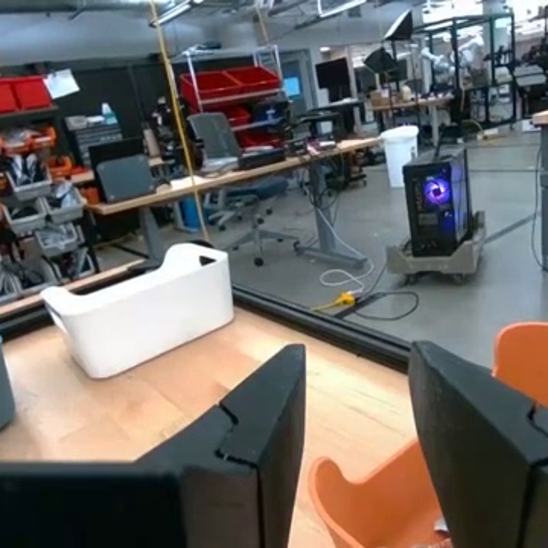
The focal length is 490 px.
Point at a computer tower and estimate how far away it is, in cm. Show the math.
Pixel: (436, 175)
Edges: (434, 153), (443, 255)
Size in pixels = √((443 − 434)² + (255 − 153)²) = 102 px
Real size ≈ 55.3 cm
Depth = focal length × real size ÷ size in pixels = 490 × 55.3 ÷ 102 = 265.7 cm
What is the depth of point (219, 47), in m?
5.055
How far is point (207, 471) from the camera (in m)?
0.039
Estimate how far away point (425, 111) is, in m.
5.203
